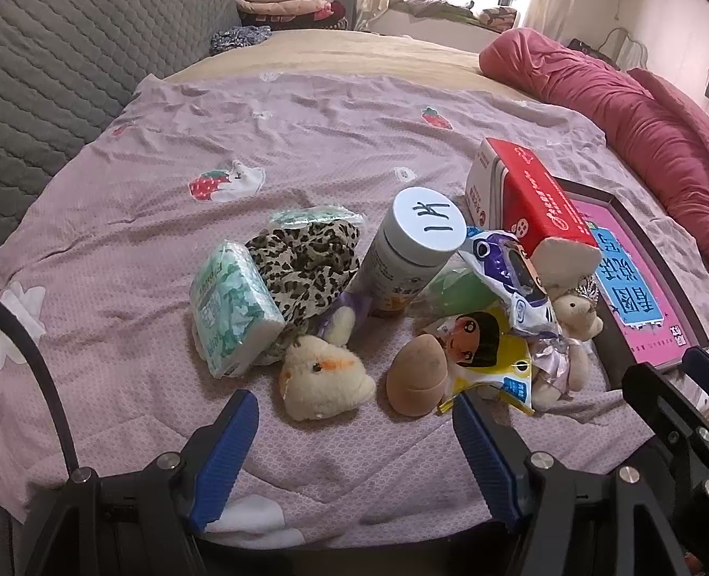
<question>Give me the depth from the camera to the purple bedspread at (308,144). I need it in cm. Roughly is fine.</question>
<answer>43 cm</answer>
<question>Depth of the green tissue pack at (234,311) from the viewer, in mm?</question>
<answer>174 mm</answer>
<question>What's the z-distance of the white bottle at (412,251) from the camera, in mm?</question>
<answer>182 mm</answer>
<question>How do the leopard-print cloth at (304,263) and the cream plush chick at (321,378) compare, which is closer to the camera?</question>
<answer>The cream plush chick</answer>
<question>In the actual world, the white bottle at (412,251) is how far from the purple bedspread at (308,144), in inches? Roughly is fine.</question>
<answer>13 in</answer>
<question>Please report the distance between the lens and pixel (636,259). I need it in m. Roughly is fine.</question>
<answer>0.35 m</answer>
